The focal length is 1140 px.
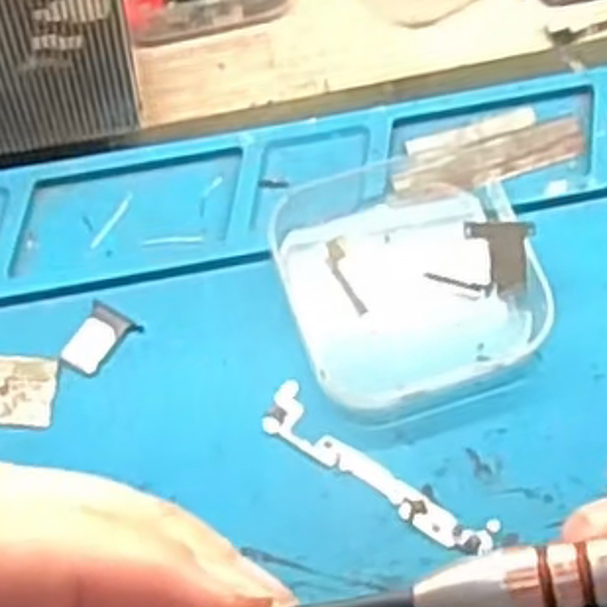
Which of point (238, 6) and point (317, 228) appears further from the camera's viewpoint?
point (238, 6)

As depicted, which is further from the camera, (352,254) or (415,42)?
(415,42)

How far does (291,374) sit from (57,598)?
154mm

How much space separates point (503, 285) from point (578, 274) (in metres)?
0.022

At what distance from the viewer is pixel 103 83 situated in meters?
0.312

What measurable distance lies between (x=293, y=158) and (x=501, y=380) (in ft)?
0.282

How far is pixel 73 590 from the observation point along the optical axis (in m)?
0.144

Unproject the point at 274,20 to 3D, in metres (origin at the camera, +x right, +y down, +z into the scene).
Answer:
(-0.009, -0.088, 0.356)

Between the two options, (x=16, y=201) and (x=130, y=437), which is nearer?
(x=130, y=437)

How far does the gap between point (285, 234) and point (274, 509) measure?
7.4cm

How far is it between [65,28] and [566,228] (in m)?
0.144

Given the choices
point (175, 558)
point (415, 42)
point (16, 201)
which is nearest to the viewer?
point (175, 558)

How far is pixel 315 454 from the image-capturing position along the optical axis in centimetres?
28.4

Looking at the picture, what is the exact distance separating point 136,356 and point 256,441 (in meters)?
0.040

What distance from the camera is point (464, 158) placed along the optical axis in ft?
1.067

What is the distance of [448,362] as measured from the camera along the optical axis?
29.5 centimetres

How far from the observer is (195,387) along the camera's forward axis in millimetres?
294

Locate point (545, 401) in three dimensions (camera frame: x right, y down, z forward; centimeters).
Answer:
(6.2, 2.5, 29.3)

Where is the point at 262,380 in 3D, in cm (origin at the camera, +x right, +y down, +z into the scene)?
(-1.1, 2.0, 29.4)

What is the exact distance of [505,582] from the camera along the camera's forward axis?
140 millimetres

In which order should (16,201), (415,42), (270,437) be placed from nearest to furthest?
1. (270,437)
2. (16,201)
3. (415,42)

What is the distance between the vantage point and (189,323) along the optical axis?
301 millimetres

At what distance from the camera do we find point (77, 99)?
31.4 cm
